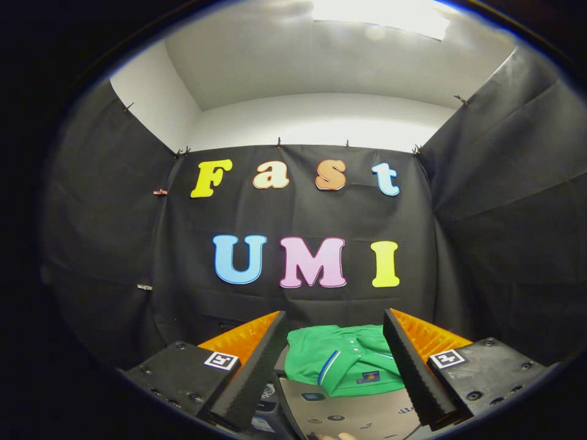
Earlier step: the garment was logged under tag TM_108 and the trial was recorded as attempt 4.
**Question:** What is the direct line distance between the surface at (422, 192) and the folded green shirt located at (341, 362), in centimetres?
**Answer:** 130.2 cm.

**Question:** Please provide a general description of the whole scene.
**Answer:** The view shows two dark gripper jaws with orange parts reaching towards a green garment with a blue and white trim. Behind it, a black backdrop displays colourful letters reading "Fast UMI", beneath a pale wall and a bright ceiling light.

**Question:** How far does the surface at (439, 203) lie from the point of view of this shot, in centimetres?
**Answer:** 99.3 cm.

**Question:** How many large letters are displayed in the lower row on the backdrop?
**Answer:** Three letters

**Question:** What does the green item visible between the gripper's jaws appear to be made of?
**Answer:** The green item appears to be made of fabric.

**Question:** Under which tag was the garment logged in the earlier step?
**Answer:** The garment was logged under tag TM_108.

**Question:** Estimate how far from the lens the folded green shirt located at (341, 362) is. Use centimetres.
**Answer:** 28.6 cm.

**Question:** Of the surface at (422, 192) and the surface at (392, 87), which one is farther from the camera?
**Answer:** The surface at (392, 87).

